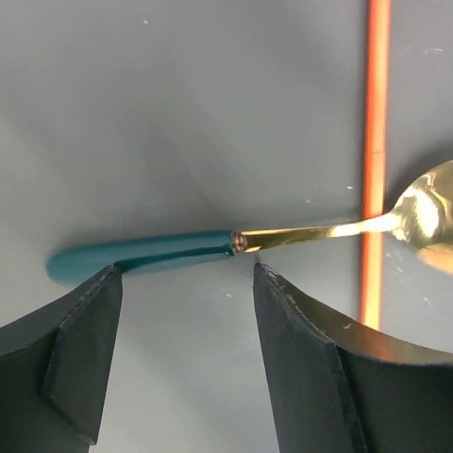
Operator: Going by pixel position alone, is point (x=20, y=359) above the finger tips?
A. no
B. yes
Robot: A. no
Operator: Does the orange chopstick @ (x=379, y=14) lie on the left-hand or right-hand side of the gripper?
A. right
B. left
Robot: A. right
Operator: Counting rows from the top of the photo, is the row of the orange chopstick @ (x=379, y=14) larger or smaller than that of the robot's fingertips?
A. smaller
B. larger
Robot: A. smaller
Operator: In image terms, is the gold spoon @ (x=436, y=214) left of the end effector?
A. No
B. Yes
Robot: A. No
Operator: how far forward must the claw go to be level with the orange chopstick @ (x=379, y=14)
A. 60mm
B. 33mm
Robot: B. 33mm
